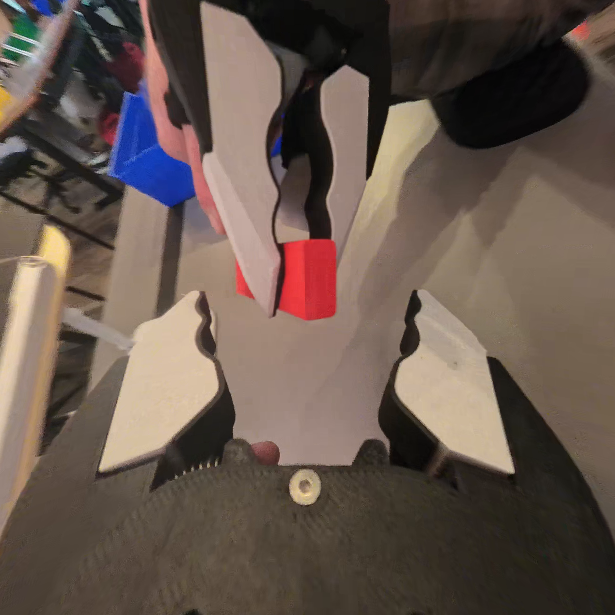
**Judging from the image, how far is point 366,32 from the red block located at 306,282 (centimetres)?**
10.7 centimetres

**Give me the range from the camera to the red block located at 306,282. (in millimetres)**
93 millimetres

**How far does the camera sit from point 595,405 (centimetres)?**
18.9 centimetres

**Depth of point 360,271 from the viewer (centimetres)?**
29.8 centimetres

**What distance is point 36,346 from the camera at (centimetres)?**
21.2 centimetres

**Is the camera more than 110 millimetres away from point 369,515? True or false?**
false

